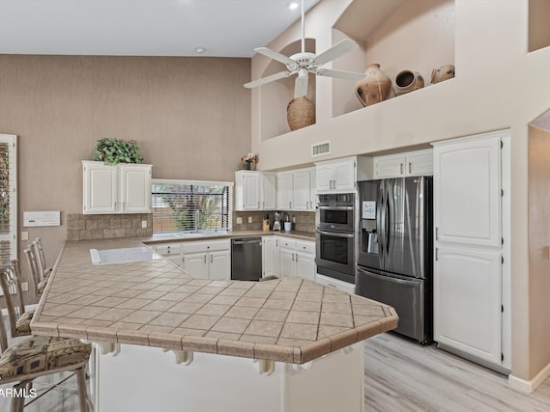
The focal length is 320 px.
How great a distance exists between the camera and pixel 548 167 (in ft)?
8.92

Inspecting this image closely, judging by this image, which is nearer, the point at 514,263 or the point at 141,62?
the point at 514,263

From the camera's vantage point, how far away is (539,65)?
2.38 m

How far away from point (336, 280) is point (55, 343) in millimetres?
3211

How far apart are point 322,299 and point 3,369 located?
1.71m

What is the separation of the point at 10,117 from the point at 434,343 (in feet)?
19.4

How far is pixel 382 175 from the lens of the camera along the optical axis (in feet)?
13.2

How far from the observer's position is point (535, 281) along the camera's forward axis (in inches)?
99.3

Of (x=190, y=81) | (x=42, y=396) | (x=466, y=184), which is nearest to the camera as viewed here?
(x=42, y=396)

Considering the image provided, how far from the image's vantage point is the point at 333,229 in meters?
4.29

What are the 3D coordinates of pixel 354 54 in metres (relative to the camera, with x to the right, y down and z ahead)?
(1.11, -2.13, 4.51)

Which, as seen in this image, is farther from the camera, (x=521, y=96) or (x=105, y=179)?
(x=105, y=179)

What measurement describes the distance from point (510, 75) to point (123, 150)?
4676mm

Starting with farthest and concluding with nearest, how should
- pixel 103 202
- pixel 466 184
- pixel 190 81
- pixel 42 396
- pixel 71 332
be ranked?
pixel 190 81
pixel 103 202
pixel 466 184
pixel 42 396
pixel 71 332

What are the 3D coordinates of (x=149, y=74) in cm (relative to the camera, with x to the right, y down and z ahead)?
(-205, -215, 526)

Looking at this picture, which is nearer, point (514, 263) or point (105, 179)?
point (514, 263)

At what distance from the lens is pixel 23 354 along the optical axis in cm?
179

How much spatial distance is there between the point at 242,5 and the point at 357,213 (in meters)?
2.97

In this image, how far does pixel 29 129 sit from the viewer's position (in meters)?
4.47

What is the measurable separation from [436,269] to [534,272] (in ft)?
2.48

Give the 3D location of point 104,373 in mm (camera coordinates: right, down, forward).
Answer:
(-823, 814, 1559)

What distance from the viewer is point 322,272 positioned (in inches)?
179

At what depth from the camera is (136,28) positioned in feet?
13.8
